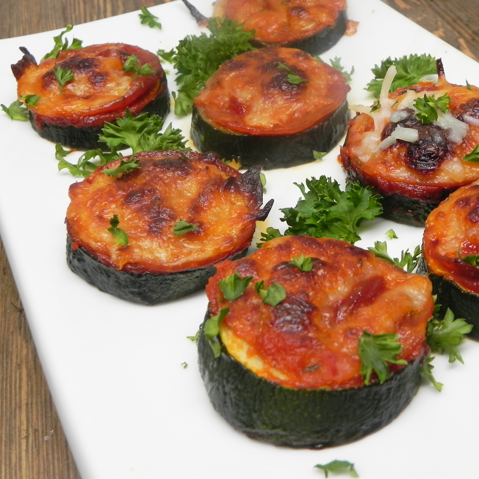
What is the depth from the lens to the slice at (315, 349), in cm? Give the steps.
Opposite edges: (197, 347), (429, 347)
Real size across the view ≈ 5.7 cm
Size in the image = 429 - 197 = 232 px
Focal length ≈ 680 px
Depth = focal length × real size / size in the image = 680 × 5.7 / 232 = 16.7 cm
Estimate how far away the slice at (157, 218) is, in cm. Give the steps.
Opposite edges: (65, 215), (268, 214)
Real size across the view ≈ 6.1 cm
Size in the image = √((268 - 65)² + (215 - 214)²) = 203 px
Depth = focal length × real size / size in the image = 680 × 6.1 / 203 = 20.4 cm
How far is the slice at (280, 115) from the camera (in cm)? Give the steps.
Opposite edges: (192, 111), (349, 111)
Real size across the view ≈ 5.9 cm
Size in the image = 349 - 192 = 157 px
Depth = focal length × real size / size in the image = 680 × 5.9 / 157 = 25.6 cm
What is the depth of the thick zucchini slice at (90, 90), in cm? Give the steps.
Opposite edges: (16, 94), (169, 95)
Real size across the view ≈ 6.0 cm
Size in the image = √((169 - 16)² + (95 - 94)²) = 153 px
Depth = focal length × real size / size in the image = 680 × 6.0 / 153 = 26.7 cm
